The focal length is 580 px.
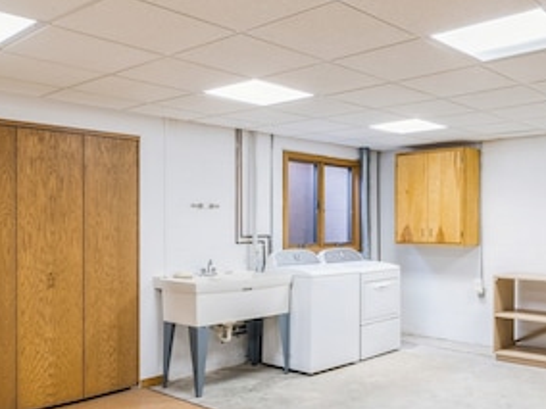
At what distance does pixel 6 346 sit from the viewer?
445 cm

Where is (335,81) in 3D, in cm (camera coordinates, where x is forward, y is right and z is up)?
(389, 43, 81)

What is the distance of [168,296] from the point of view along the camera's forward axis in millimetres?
5155

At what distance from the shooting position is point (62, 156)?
4781 mm

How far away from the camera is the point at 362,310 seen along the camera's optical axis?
588 centimetres

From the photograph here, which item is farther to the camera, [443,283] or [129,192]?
[443,283]

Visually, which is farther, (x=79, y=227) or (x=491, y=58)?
(x=79, y=227)

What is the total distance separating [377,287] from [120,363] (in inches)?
104

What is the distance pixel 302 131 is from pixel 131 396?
9.76 feet

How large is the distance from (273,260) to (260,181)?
842mm

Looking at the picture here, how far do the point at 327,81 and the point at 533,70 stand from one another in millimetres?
1304

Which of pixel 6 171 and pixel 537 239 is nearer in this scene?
pixel 6 171

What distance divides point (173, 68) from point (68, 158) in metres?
1.57

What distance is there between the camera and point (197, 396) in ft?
15.8

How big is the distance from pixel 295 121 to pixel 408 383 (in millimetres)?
2593

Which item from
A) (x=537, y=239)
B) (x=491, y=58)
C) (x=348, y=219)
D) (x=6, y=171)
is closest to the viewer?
(x=491, y=58)

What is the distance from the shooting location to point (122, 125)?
5144 mm

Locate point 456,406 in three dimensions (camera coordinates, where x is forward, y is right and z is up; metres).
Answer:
(4.32, 1.44, -1.58)

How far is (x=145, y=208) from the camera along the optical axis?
527cm

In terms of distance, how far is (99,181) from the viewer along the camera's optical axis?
496cm

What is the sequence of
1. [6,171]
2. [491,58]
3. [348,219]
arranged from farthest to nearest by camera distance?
[348,219], [6,171], [491,58]

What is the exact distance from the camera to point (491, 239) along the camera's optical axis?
6349mm

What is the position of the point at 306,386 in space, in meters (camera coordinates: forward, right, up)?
(5.01, 0.31, -1.61)
